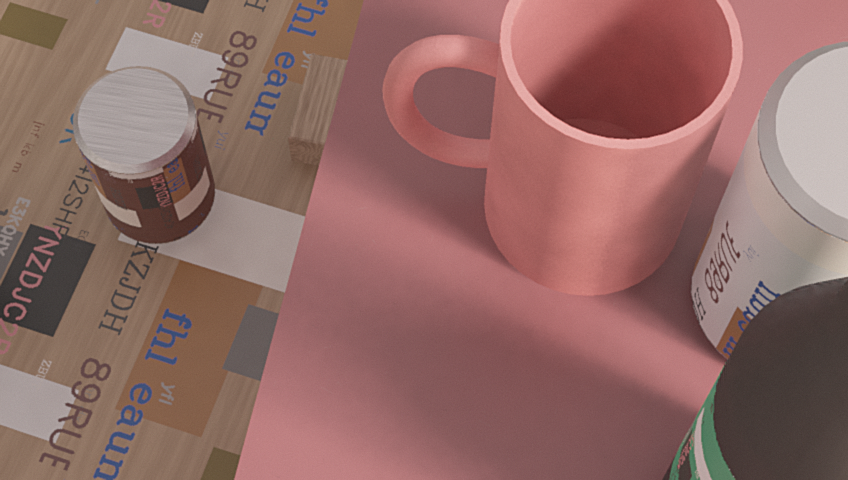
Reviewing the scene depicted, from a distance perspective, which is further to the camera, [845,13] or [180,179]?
[180,179]

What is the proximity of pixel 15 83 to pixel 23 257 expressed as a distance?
13.3 centimetres

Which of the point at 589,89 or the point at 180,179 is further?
the point at 180,179

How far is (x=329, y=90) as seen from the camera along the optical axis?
1.019 metres

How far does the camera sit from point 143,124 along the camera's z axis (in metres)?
0.921

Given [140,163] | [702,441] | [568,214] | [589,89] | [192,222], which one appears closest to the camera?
[702,441]

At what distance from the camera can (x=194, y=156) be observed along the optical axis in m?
0.942

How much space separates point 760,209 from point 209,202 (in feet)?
2.005

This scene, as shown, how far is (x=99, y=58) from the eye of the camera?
106.7cm

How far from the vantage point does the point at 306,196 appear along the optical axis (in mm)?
1024

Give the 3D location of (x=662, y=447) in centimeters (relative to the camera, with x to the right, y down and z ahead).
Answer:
(8.0, 7.0, 51.7)

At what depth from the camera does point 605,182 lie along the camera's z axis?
0.460 metres

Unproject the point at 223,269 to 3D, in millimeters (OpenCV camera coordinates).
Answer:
(-131, 19, 1002)

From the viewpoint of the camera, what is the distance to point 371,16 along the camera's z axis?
58.7cm

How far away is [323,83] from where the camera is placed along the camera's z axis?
102.1 cm

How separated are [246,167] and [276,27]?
4.39 inches

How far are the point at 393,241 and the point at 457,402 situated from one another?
6.4 centimetres

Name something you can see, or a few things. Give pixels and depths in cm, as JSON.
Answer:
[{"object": "can", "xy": [145, 153], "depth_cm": 91.3}]
